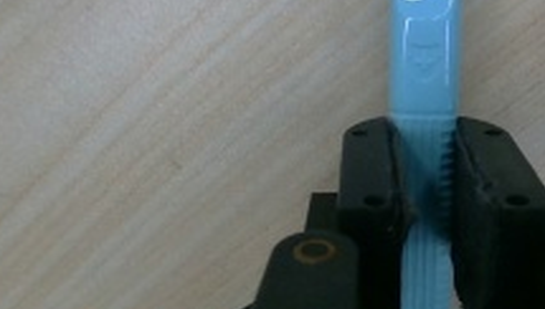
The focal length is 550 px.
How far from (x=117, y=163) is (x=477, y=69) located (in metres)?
0.08

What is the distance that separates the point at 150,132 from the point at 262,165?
25 mm

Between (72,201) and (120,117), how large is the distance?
0.075 ft

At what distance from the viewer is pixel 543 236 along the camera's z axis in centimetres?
6.6

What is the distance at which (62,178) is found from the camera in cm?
13.4

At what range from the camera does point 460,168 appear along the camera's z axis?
0.269 ft

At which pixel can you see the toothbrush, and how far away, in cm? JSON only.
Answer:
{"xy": [424, 11], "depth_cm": 8.0}

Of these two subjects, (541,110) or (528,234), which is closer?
(528,234)

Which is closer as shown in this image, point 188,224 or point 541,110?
point 541,110

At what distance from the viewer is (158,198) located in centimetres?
13.0

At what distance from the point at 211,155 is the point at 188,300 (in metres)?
0.04

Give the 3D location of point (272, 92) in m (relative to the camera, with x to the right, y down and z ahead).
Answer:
(0.000, -0.013, 0.119)

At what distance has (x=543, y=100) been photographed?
0.11m

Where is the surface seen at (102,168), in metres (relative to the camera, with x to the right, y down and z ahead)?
(-0.037, 0.003, 0.131)

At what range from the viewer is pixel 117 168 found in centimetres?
13.0

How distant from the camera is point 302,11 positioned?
11.4cm

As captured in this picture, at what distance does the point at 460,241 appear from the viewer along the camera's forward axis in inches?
3.30

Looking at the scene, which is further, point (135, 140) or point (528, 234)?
point (135, 140)
